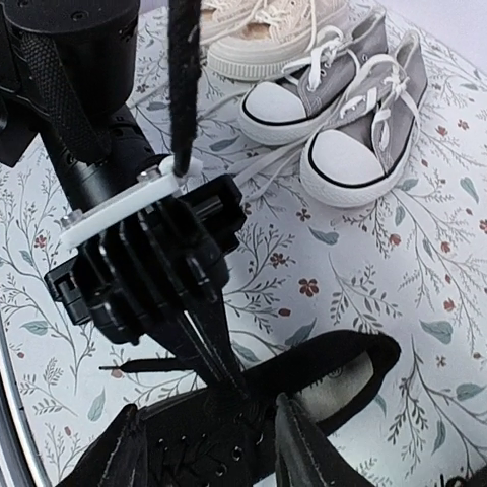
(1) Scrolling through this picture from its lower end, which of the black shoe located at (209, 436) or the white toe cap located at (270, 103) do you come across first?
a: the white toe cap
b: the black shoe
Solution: b: the black shoe
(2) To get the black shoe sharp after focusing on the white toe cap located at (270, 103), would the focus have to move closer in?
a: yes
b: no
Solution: a: yes
